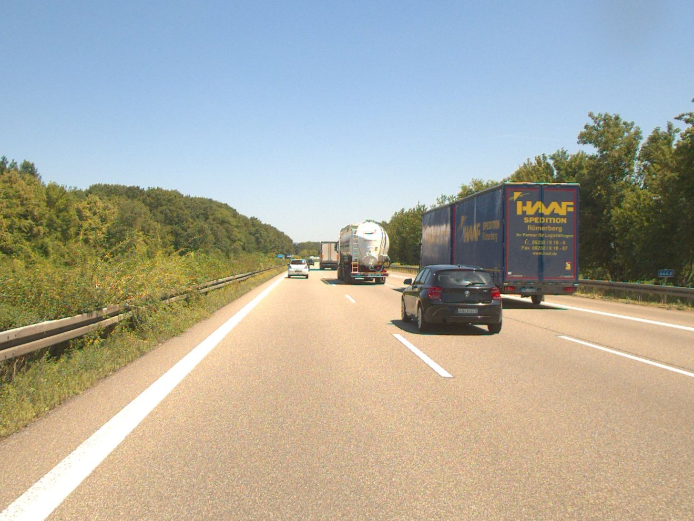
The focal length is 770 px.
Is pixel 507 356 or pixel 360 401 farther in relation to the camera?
pixel 507 356

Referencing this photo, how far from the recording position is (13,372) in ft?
30.1

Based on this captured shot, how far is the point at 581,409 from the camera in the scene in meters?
8.21

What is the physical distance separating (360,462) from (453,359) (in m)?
6.49

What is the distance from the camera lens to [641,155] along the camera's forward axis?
4612cm

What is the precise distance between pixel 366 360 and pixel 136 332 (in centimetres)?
412

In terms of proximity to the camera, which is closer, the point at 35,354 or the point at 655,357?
the point at 35,354

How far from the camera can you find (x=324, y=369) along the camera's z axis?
10.8m

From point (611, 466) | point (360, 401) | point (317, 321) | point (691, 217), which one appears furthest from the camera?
point (691, 217)

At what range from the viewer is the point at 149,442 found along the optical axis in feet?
21.0

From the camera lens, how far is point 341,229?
60.0 m

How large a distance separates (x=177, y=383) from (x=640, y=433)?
5.28m

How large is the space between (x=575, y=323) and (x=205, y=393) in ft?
42.4

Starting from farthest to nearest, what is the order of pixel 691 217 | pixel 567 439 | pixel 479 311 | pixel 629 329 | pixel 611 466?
pixel 691 217 > pixel 629 329 > pixel 479 311 > pixel 567 439 > pixel 611 466

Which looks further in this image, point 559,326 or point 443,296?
point 559,326

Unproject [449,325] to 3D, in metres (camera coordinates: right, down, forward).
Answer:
(2.04, 1.24, 15.40)

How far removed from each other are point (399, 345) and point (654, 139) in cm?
3614

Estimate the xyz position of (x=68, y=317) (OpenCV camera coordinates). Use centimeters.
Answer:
(-375, 73, 1025)

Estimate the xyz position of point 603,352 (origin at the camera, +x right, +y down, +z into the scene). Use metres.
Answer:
(4.38, 1.50, 13.38)

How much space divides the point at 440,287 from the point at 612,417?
24.3 ft

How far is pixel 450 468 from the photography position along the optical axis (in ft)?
18.8

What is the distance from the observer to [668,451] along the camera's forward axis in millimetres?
6425

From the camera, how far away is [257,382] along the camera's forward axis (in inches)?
375
